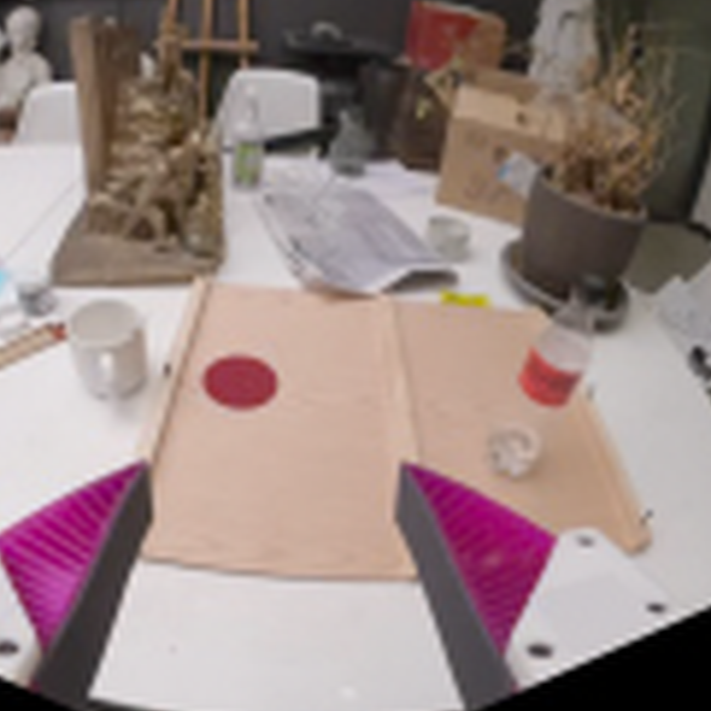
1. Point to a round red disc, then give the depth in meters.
(243,379), 0.604 meters
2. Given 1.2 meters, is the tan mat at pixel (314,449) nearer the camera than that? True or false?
true
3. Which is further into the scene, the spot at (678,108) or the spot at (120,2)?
spot at (678,108)
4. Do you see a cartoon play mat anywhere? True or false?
false
